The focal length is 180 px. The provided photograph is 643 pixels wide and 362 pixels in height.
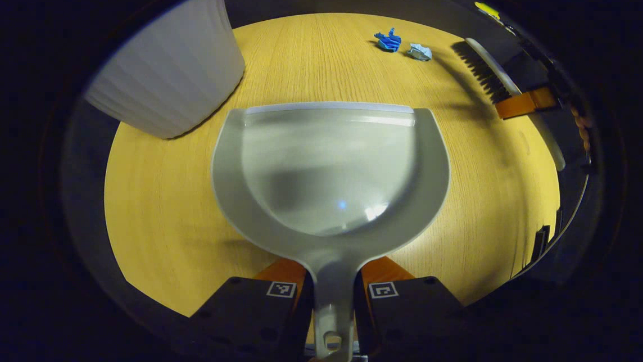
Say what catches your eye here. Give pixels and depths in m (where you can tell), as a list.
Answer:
- grey dustpan [330, 166]: 0.162 m
- ribbed grey garbage bin [172, 82]
- broom [487, 73]

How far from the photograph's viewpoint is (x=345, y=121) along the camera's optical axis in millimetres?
164

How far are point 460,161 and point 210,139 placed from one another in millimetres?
312

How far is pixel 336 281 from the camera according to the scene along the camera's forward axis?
0.095 metres

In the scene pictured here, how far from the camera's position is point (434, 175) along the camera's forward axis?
135 millimetres

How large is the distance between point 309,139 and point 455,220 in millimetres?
187

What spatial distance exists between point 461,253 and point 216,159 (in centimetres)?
28.4

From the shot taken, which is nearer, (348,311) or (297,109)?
(348,311)

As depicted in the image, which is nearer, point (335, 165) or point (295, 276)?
point (295, 276)

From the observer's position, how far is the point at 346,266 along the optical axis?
0.102 metres

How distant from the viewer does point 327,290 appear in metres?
0.091

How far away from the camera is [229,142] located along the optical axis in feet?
0.493

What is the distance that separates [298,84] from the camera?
19.9cm

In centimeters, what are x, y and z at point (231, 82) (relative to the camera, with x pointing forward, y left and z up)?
(17.8, 11.8, 14.3)

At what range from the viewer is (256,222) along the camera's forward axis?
13.6 centimetres

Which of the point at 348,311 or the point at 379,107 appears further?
the point at 379,107

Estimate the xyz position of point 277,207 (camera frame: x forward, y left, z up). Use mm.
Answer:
(157, 39, -27)

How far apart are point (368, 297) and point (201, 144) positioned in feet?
0.810
